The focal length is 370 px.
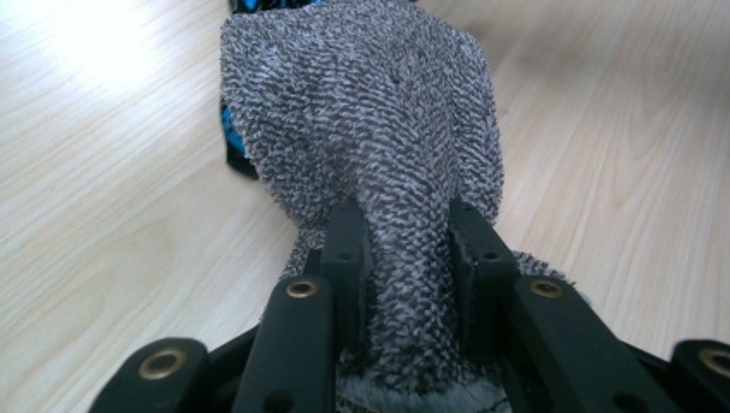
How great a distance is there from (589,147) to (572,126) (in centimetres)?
1.7

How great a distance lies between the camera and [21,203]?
0.562 ft

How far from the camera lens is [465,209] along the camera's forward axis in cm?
9.1

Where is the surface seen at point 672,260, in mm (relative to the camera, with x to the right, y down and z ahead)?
(160, 28, 191)

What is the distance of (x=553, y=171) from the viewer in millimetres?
213

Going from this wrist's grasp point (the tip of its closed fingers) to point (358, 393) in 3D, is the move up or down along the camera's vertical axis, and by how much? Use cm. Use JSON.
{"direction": "down", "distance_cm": 3.1}

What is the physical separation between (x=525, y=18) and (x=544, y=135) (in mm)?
118

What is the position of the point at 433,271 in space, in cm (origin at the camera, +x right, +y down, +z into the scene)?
(1.5, 1.4, 8.0)

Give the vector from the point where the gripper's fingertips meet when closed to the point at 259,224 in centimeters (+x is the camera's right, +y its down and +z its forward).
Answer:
(-6.1, 0.2, 6.6)

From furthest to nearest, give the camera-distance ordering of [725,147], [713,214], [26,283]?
1. [725,147]
2. [713,214]
3. [26,283]

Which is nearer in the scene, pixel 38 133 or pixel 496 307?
pixel 496 307

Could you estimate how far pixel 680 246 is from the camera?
0.196 m

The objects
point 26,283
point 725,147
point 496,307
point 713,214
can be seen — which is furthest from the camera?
point 725,147

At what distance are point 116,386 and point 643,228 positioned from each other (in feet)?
0.780

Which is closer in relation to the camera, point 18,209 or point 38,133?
point 18,209

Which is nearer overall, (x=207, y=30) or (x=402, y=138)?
(x=402, y=138)

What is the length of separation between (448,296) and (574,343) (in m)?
0.028

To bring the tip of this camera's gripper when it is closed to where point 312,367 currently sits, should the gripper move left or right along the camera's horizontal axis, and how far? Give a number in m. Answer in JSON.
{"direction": "left", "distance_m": 0.018}

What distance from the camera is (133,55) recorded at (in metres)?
0.224

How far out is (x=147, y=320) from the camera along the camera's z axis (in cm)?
15.3

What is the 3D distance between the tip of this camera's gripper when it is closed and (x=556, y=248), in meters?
0.117

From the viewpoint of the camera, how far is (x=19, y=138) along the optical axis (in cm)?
18.8

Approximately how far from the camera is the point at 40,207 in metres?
0.172

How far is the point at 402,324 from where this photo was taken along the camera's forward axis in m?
0.075

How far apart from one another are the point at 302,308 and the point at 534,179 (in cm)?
18.2

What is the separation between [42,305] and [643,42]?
1.337 ft

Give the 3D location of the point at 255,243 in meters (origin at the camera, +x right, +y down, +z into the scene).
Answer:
(-0.050, 0.018, 0.174)
